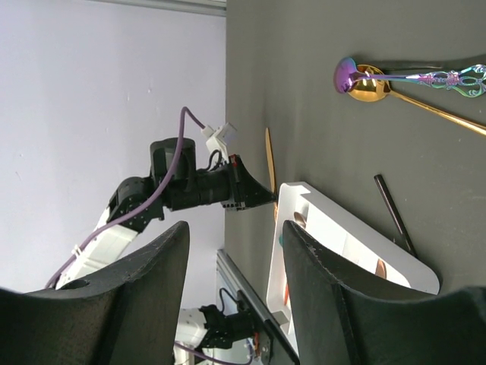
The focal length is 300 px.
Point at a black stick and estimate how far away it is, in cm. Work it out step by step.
Location: (378, 179)
Endpoints: (377, 174), (414, 256)
Size in pixels = √((414 − 377)² + (256 − 174)²) = 90 px
Actual size ≈ 9.6 cm
Depth = focal length × actual size / size in pixels = 300 × 9.6 / 90 = 32.0 cm
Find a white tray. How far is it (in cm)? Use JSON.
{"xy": [332, 226], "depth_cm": 39.3}
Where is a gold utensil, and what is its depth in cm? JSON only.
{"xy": [368, 90], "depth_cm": 33.8}
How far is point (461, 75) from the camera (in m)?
0.248
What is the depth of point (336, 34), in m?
0.393
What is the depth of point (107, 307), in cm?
5.6
